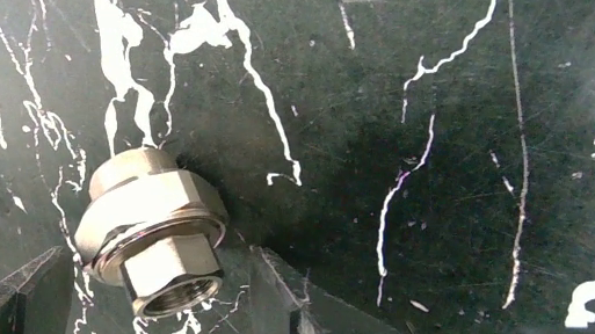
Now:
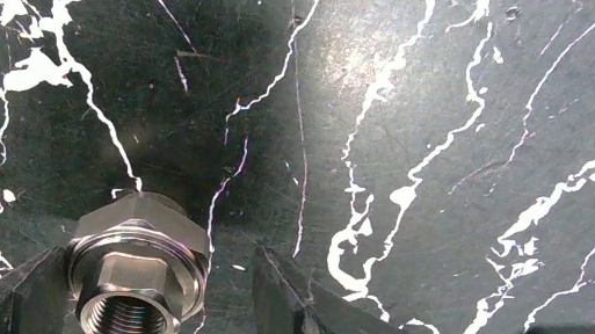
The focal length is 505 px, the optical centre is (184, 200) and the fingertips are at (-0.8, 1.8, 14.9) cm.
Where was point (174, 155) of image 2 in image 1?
[338, 136]
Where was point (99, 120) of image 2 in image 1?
[256, 86]
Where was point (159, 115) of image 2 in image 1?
[320, 81]
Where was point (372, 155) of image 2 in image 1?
out of view
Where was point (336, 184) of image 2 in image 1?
[583, 200]
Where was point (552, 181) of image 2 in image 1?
out of view
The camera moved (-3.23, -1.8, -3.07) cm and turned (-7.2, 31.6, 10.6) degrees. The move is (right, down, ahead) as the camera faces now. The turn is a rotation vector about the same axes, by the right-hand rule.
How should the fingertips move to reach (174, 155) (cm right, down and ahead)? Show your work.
Match in image 1: (338, 136)
Lens distortion: small
Corrected for the turn = (338, 136) rotated by (7.2, -31.6, -10.6) degrees = (32, 68)
Disparity in x = 32 - 174 = -142 px
Pixels from centre = 32 - 184 = -152 px
Depth = (focal length · move right - pixels from centre · move ahead) / disparity = (505 · (-3.23) - (-152) · (-3.07)) / (-142) = (-1631.15 - 466.64) / (-142) = -2097.79 / (-142) = 14.8 cm
Right of the camera = (x - centre x) · depth / focal length = (174 - 184) · 14.8 / 505 = -0.3 cm
Down from the camera = (y - centre y) · depth / focal length = (155 - 200) · 14.8 / 505 = -1.3 cm
From the fingertips = (right, down, depth) - fingertips = (-0.3, -1.3, 14.8) - (-0.8, 1.8, 14.9) = (0.5, -3.1, -0.1) cm
Would the fingertips close on that exact spot? no
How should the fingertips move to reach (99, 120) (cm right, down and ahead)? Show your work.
Match in image 1: (256, 86)
Lens distortion: small
Corrected for the turn = (256, 86) rotated by (7.2, -31.6, -10.6) degrees = (-71, 17)
Disparity in x = -71 - 99 = -170 px
Pixels from centre = -71 - 184 = -255 px
Depth = (focal length · move right - pixels from centre · move ahead) / disparity = (505 · (-3.23) - (-255) · (-3.07)) / (-170) = (-1631.15 - 782.85) / (-170) = -2414 / (-170) = 14.2 cm
Right of the camera = (x - centre x) · depth / focal length = (99 - 184) · 14.2 / 505 = -2.4 cm
Down from the camera = (y - centre y) · depth / focal length = (120 - 200) · 14.2 / 505 = -2.2 cm
From the fingertips = (right, down, depth) - fingertips = (-2.4, -2.2, 14.2) - (-0.8, 1.8, 14.9) = (-1.6, -4.0, -0.7) cm
Would the fingertips close on that exact spot? no
